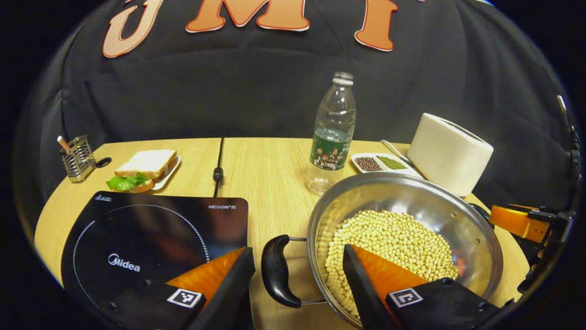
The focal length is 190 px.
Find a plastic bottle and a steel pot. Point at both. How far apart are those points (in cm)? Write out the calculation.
Plastic bottle: at (332, 133), depth ≈ 24.5 cm
Steel pot: at (410, 185), depth ≈ 23.5 cm
Gap across the image ≈ 14.0 cm
Depth gap = 24.5 − 23.5 = 1.0 cm
Distance = √(gap across the image² + depth gap²) = √(14.0² + 1.0²) = 14.0 cm
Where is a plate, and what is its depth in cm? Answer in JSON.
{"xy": [167, 176], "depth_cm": 27.4}
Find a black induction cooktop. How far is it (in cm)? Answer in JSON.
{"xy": [147, 237], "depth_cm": 13.2}
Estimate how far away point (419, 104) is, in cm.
59.0
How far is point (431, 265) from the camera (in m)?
0.16
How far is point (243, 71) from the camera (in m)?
0.43
